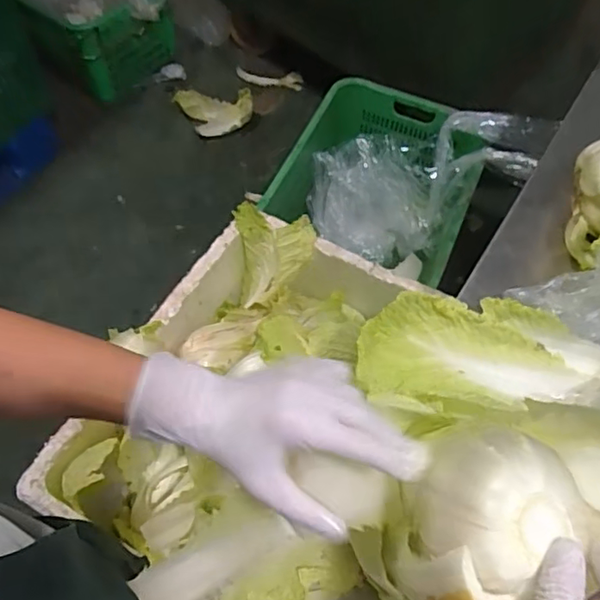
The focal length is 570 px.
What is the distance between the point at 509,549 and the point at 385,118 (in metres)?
1.347

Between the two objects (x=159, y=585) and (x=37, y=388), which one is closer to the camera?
(x=37, y=388)

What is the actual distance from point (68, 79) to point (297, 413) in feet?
5.851

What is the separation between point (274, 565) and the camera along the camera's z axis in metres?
0.498

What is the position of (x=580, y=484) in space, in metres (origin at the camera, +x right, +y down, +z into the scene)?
(0.182, 0.120, 0.360)

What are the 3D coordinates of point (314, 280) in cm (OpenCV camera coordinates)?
(2.4, -3.2, 98.2)

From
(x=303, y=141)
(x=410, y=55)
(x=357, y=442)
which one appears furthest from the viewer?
(x=410, y=55)

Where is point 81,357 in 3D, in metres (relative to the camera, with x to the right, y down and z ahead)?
(-0.144, 0.038, 0.374)

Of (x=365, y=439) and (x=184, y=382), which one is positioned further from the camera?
(x=184, y=382)

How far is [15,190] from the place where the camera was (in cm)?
162.7

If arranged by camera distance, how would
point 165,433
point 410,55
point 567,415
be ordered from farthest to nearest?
point 410,55 > point 567,415 > point 165,433

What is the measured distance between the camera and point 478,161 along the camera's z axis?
1.345 metres

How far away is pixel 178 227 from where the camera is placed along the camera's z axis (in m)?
1.659

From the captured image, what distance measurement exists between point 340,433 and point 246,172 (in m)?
1.505

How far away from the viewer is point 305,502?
13.01 inches

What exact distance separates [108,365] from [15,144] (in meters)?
1.507

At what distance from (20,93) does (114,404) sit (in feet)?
4.981

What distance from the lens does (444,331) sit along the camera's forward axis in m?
0.623

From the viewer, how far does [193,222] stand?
1.665 meters

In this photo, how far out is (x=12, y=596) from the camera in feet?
0.704

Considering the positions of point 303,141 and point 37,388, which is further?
point 303,141

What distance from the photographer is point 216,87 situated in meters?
1.909

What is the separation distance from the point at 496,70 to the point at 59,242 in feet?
4.704
